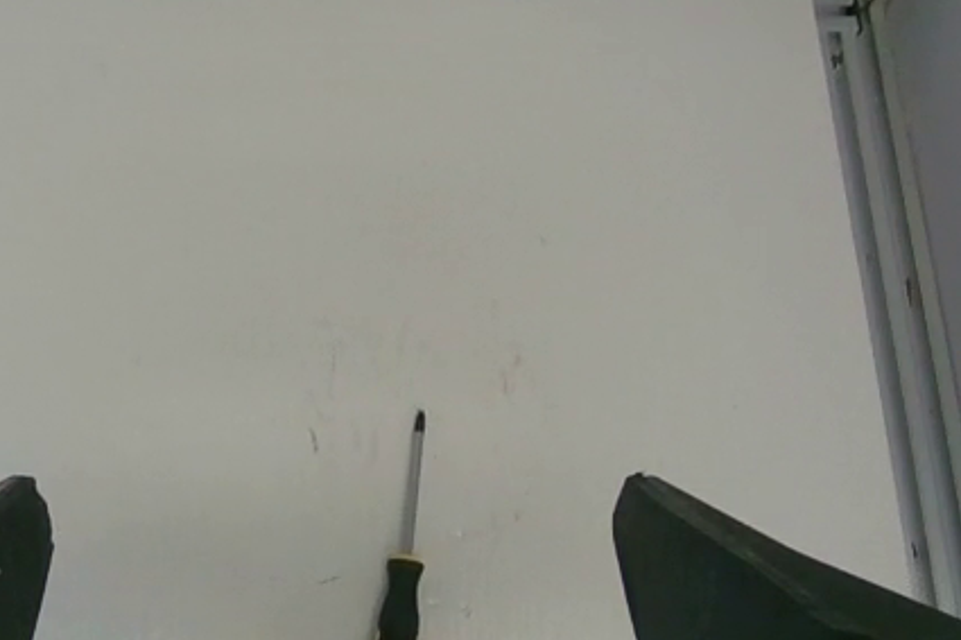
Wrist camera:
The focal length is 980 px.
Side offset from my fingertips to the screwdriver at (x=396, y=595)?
right 1.0 inches
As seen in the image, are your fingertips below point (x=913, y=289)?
yes
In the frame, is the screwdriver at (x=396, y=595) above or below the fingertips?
below
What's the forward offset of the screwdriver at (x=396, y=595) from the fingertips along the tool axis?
5.0 inches
